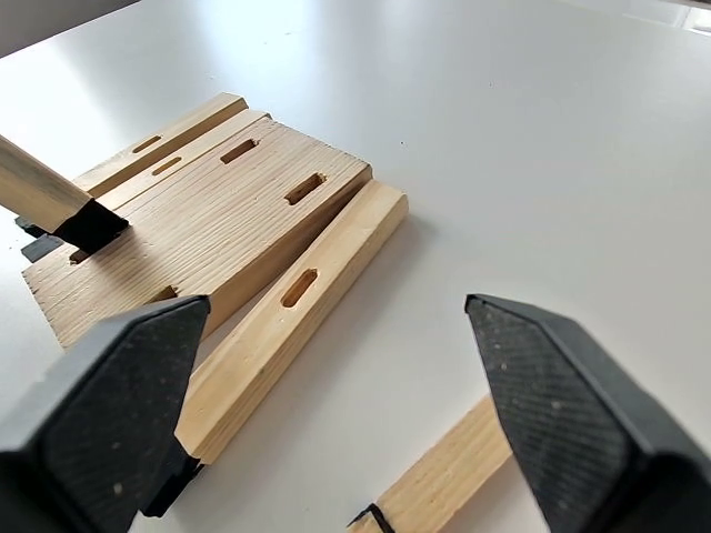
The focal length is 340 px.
Is it more than 50 centimeters from the camera to the spot at 678,277?
A. No B. Yes
A
ok so the spot at 677,101 and the spot at 456,446, which one is further away from the camera in this shot
A. the spot at 677,101 B. the spot at 456,446
A
Let me check the distance from the spot at 317,272 to the spot at 220,220.
A. 37.1 centimeters B. 17.9 centimeters C. 8.7 centimeters D. 4.2 centimeters
C
which of the spot at 492,363 and the spot at 51,231 does the camera see from farther away
A. the spot at 492,363 B. the spot at 51,231
B
Find the depth of the spot at 220,220.
A. 24.0 centimeters B. 52.5 centimeters
A
